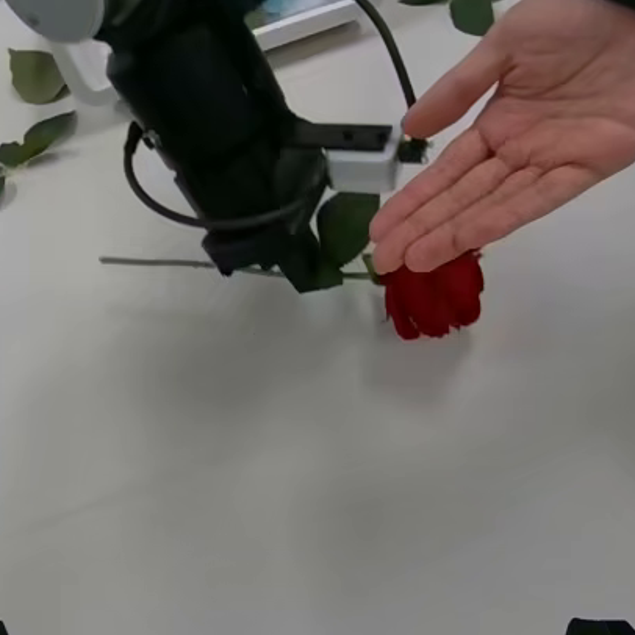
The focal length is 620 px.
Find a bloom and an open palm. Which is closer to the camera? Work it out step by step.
Bloom: pixel (434, 296), depth ≈ 42.5 cm
Open palm: pixel (532, 149), depth ≈ 30.8 cm
Depths: 30.8 < 42.5
Closer to the camera: open palm
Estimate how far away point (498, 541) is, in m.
0.37
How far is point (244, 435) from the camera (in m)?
0.45
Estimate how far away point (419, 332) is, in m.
0.45
